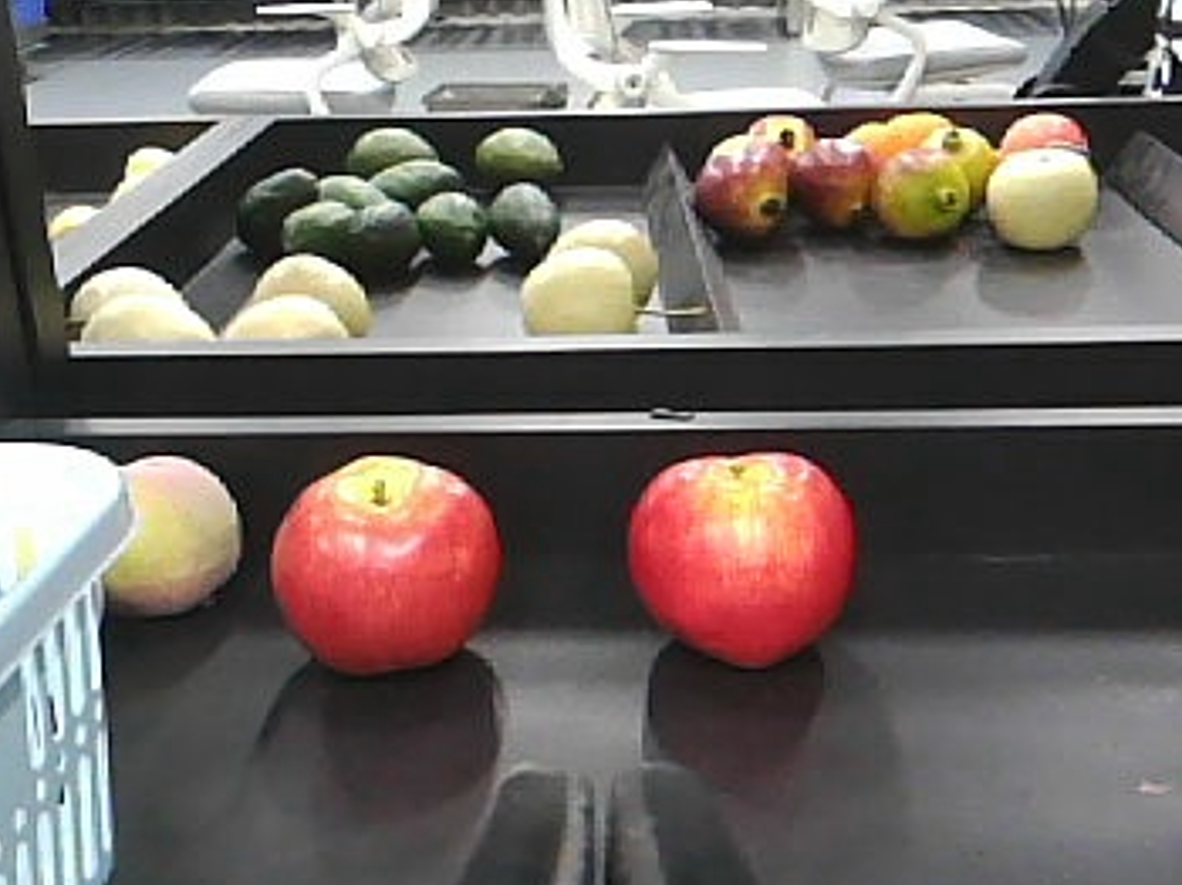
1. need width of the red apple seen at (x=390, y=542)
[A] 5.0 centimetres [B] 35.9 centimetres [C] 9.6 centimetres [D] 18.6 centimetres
C
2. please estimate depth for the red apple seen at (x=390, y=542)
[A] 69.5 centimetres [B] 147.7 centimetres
A
